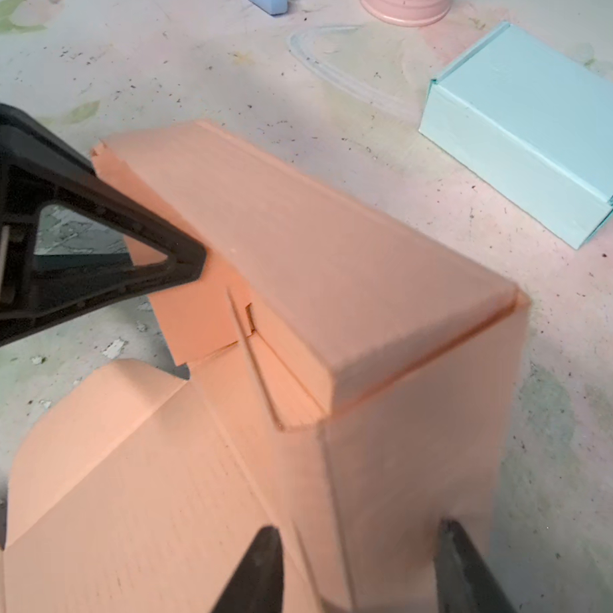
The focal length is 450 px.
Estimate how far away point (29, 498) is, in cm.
20.3
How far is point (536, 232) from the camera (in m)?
0.33
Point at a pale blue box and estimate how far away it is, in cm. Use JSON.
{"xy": [534, 122], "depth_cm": 31.7}
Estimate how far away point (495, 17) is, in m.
0.45
